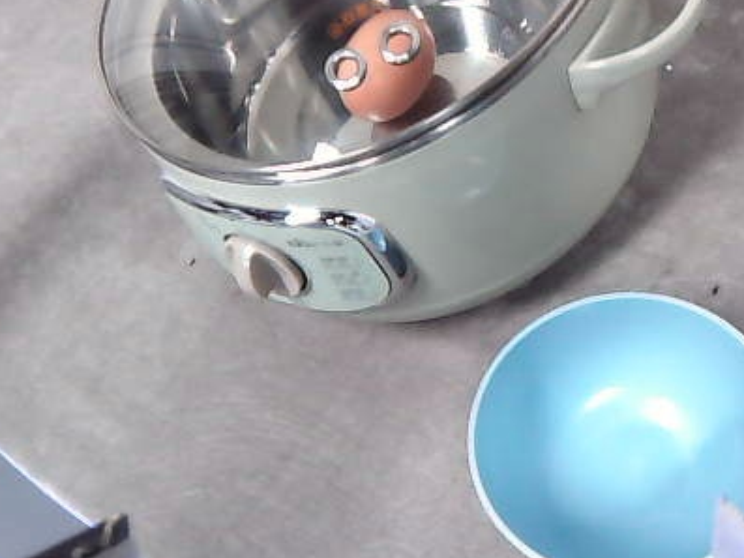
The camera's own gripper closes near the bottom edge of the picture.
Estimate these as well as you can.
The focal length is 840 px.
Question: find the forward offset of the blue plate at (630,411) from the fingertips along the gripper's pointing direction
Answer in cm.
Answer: 23

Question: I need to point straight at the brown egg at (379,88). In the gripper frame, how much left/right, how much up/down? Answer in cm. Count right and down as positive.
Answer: [-3, -5]

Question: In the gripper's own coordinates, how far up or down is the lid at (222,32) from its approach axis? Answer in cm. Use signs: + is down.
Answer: -8

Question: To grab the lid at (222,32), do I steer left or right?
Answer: left

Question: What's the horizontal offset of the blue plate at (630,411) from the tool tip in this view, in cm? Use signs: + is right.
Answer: 9

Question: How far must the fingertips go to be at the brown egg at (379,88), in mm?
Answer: 329

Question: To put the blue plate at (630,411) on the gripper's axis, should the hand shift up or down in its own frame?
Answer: down

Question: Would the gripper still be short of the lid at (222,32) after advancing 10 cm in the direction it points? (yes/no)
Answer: Yes

